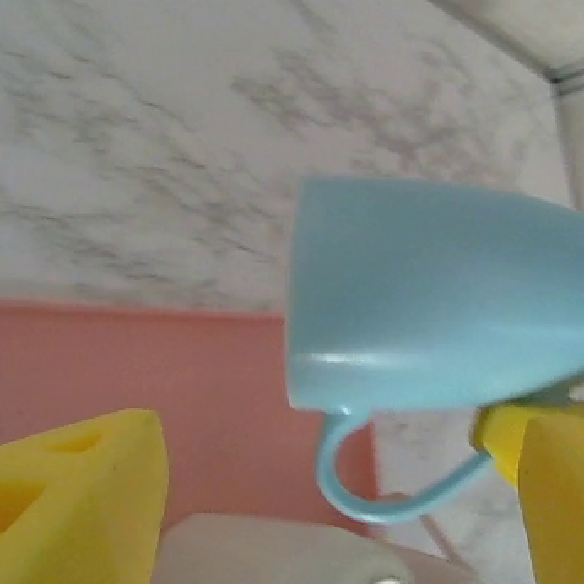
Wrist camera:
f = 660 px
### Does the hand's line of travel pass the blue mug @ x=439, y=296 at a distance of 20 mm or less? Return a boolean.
false

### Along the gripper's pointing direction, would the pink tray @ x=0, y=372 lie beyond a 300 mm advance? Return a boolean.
false

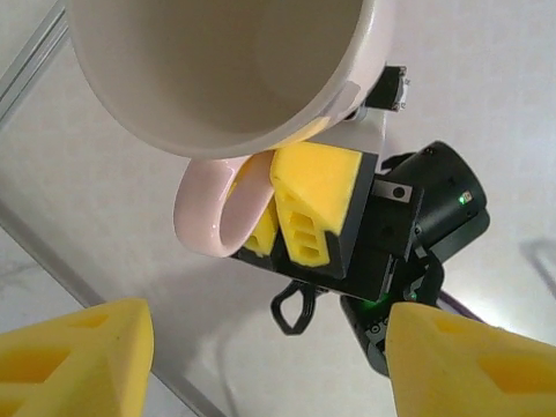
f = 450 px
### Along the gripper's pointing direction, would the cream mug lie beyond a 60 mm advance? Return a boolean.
true

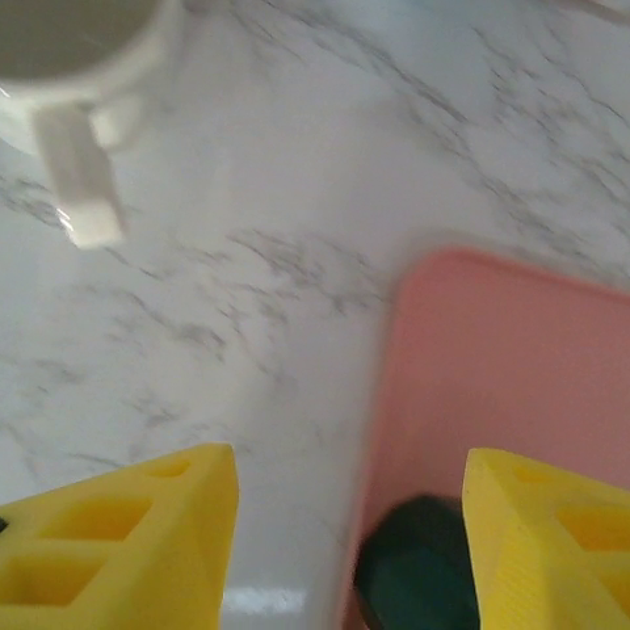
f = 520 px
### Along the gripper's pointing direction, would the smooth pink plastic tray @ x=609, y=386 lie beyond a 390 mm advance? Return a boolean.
false

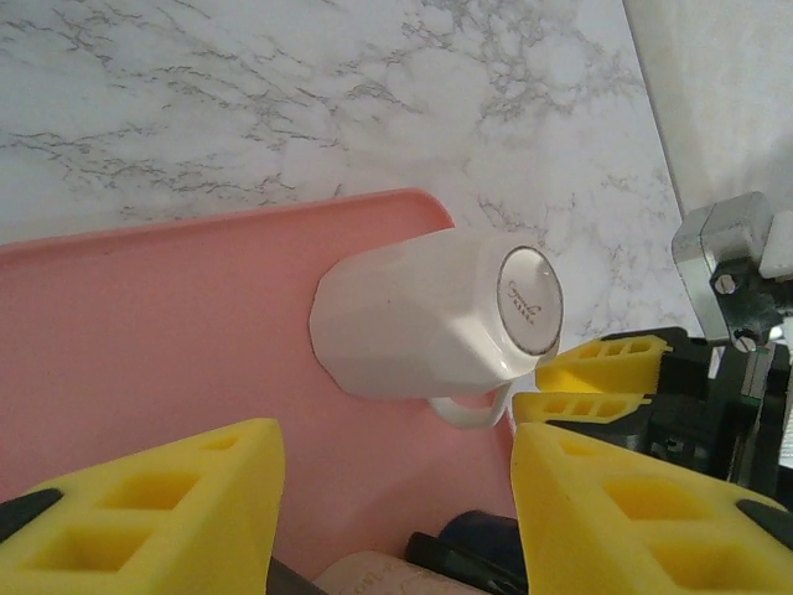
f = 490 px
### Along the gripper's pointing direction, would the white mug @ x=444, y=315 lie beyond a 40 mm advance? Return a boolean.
true

